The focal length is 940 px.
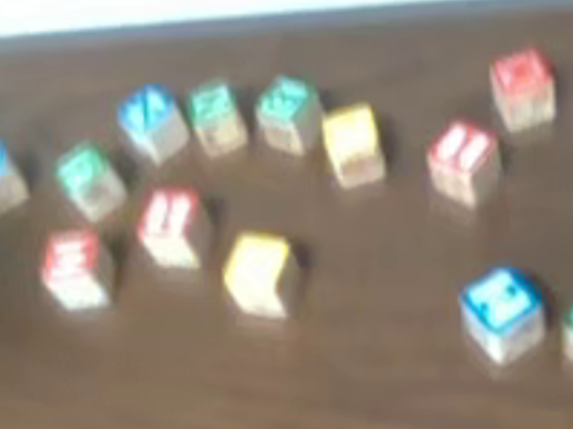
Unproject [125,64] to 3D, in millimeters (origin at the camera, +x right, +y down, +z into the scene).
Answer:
(-116, -109, 705)

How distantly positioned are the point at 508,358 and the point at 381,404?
0.225 ft

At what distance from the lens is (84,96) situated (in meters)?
0.69

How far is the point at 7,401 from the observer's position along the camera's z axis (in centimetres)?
54.3

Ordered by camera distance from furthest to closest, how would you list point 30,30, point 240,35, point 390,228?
point 30,30 → point 240,35 → point 390,228

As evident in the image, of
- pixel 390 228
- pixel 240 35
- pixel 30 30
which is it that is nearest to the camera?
pixel 390 228

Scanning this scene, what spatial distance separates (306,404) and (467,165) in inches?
6.20

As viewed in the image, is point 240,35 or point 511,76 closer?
point 511,76

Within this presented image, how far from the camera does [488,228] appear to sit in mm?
519

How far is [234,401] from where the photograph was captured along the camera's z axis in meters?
0.50

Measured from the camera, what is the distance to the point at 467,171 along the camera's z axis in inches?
20.18

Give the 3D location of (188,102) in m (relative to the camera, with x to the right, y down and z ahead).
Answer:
(-0.065, -0.076, 0.657)

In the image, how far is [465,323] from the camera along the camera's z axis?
1.593ft

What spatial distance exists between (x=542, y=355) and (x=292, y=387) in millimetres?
132

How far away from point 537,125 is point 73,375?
0.31 m

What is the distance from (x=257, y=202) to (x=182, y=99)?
12.1 cm

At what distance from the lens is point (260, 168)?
599 millimetres

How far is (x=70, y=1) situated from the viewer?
0.73 meters

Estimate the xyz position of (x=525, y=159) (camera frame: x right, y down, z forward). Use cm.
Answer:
(14.1, -3.2, 54.3)

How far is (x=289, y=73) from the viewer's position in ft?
2.13

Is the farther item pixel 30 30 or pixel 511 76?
pixel 30 30

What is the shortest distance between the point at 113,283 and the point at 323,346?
0.470ft
